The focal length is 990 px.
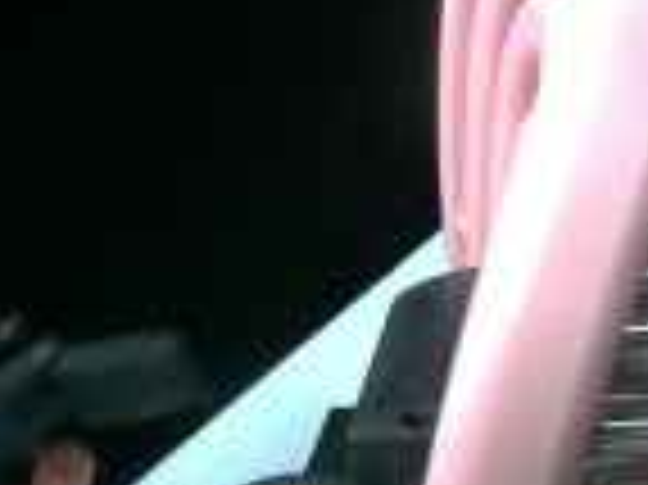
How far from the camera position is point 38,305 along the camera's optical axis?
3.783ft

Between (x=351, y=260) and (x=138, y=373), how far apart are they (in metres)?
0.975

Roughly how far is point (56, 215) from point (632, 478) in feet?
3.596

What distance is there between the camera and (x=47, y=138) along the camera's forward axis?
1098 millimetres

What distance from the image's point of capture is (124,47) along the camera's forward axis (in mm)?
1092

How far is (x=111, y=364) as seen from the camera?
0.959ft

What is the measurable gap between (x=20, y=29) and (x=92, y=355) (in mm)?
826

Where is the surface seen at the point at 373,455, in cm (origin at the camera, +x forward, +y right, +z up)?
(7.7, 0.4, -1.7)

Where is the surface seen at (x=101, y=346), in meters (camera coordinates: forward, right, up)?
(0.300, -0.062, -0.030)

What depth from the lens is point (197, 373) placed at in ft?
0.955

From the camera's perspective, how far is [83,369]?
29.3cm

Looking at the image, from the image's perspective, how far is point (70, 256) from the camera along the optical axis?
3.758ft

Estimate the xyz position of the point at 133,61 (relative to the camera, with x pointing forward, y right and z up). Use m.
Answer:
(1.100, -0.191, 0.188)

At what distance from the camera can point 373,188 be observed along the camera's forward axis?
1241 millimetres

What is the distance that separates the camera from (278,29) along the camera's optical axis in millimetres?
1137
